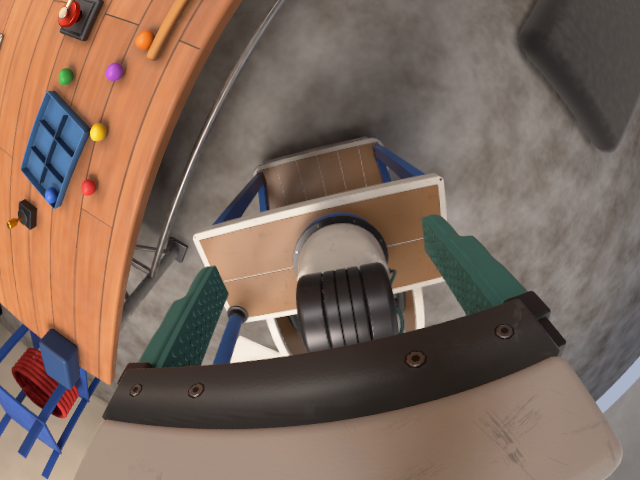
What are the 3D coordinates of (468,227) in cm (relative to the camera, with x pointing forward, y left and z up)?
(147.1, -80.7, 6.8)

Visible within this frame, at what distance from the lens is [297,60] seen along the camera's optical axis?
112.8 cm

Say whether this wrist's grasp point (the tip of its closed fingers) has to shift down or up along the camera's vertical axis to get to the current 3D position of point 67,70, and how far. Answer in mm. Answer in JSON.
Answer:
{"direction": "up", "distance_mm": 343}

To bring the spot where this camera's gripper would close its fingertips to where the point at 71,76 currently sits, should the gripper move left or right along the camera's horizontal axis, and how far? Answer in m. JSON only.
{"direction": "left", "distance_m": 0.493}

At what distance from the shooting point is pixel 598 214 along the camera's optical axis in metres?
1.423

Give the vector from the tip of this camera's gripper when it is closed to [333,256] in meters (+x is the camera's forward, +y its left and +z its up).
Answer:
(0.319, -0.022, -0.017)

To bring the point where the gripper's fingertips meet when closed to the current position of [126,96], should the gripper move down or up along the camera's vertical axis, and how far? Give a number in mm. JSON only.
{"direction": "up", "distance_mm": 275}

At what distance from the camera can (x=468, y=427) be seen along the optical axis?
37 millimetres

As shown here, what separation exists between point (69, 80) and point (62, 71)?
0.026 meters

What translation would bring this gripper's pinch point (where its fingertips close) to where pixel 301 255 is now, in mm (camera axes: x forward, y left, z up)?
(356, 31, -17)

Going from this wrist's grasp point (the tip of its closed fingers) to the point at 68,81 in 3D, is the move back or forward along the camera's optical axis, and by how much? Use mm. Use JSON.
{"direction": "forward", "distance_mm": 223}

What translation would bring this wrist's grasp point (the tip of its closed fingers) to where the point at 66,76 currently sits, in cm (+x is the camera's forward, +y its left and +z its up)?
(21.2, 49.6, 33.0)

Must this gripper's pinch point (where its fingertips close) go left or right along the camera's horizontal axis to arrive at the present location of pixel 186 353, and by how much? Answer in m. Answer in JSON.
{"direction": "left", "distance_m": 0.053}

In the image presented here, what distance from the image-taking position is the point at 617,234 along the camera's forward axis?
1489mm

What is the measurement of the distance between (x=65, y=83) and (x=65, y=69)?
0.096ft

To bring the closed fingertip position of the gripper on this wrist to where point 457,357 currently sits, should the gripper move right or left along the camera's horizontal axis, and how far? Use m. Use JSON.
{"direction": "right", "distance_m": 0.028}

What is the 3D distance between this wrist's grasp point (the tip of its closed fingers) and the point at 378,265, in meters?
0.260

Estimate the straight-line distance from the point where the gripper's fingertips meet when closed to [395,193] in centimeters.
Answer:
42.3

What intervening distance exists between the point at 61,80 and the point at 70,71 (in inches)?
1.02

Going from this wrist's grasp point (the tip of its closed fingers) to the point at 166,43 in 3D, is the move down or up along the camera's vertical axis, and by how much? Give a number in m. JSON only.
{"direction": "up", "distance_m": 0.350}
